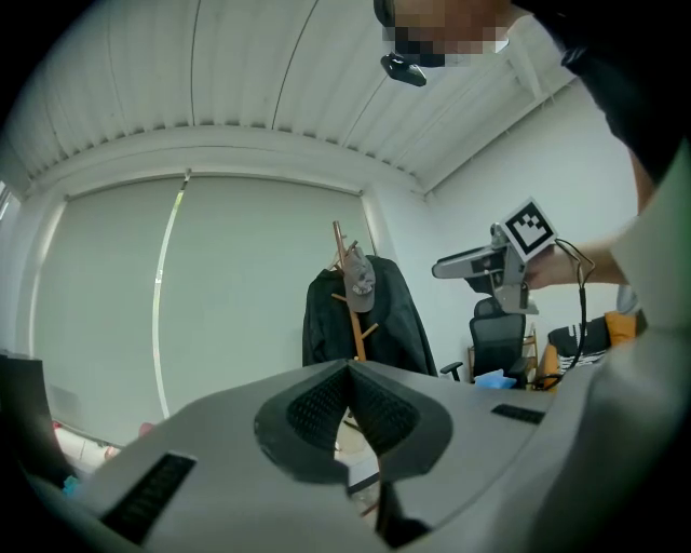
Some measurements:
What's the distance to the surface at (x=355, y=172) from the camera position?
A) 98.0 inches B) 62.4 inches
B

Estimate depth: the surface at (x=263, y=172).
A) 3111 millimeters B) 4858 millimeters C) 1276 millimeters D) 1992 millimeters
C

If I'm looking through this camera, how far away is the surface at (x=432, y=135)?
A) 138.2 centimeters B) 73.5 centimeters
A

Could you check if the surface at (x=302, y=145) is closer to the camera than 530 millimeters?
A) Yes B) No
B

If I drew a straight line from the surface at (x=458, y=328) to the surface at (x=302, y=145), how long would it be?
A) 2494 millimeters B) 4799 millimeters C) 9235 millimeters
A

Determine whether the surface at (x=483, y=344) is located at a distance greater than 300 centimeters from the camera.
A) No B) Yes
A

